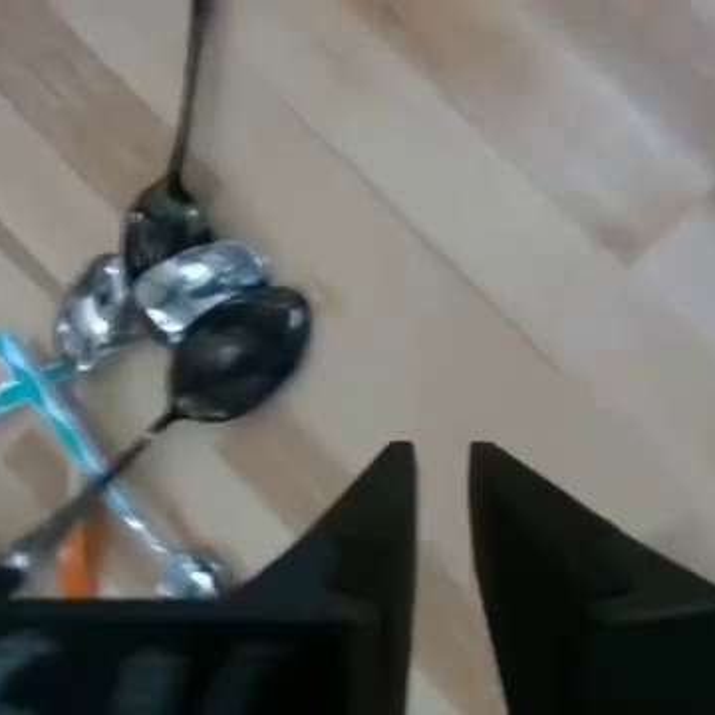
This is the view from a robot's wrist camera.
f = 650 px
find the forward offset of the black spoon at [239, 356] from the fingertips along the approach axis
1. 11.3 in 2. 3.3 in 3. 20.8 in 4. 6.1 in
4. 6.1 in
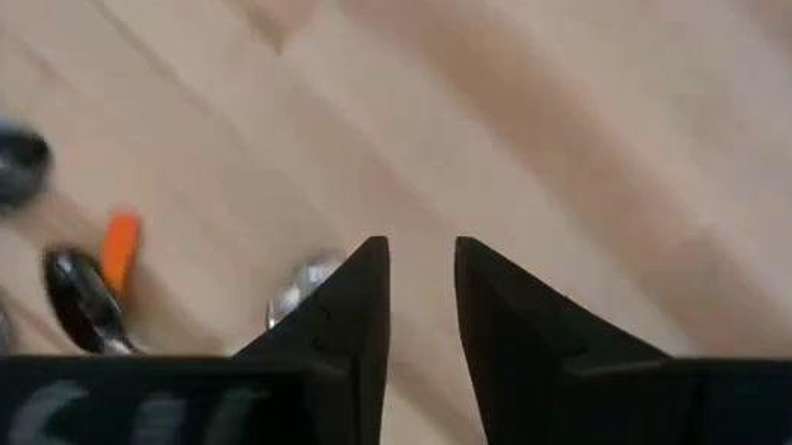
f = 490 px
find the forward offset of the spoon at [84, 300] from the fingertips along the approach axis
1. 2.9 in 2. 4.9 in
2. 4.9 in
